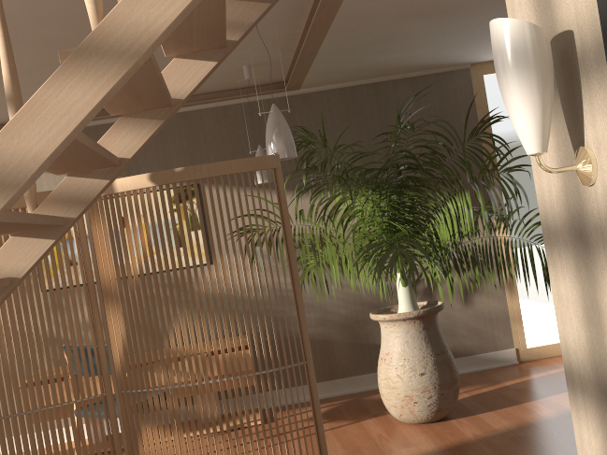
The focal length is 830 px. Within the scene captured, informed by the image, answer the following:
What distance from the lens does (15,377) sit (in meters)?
2.94

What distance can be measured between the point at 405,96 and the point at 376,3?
2.43m

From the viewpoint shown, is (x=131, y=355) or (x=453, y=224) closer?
(x=131, y=355)

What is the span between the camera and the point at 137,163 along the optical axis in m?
6.36

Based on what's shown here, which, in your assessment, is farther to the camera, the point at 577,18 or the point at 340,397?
the point at 340,397

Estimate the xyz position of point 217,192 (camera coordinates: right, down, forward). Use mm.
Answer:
(-311, -125, 2985)

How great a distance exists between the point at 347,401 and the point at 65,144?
15.2ft

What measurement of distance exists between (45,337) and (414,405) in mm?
2761

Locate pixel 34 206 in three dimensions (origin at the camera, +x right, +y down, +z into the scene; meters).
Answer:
(-0.91, -0.07, 2.78)

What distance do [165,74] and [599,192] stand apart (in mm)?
1633

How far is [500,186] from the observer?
187 inches

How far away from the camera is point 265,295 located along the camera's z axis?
6440 millimetres

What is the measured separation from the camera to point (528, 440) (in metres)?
4.55

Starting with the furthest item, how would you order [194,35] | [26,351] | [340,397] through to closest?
1. [340,397]
2. [26,351]
3. [194,35]

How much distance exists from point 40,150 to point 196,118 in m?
4.61

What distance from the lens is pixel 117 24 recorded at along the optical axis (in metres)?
1.88

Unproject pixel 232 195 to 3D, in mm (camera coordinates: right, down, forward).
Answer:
(-258, -115, 2999)

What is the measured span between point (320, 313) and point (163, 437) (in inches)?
139

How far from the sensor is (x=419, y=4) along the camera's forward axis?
4338 mm

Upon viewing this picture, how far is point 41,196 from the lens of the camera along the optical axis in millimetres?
3000

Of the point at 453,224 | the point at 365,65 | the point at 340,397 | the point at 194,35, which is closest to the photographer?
the point at 194,35

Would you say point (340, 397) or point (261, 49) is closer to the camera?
point (261, 49)

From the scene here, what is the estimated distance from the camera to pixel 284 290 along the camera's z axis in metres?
6.46
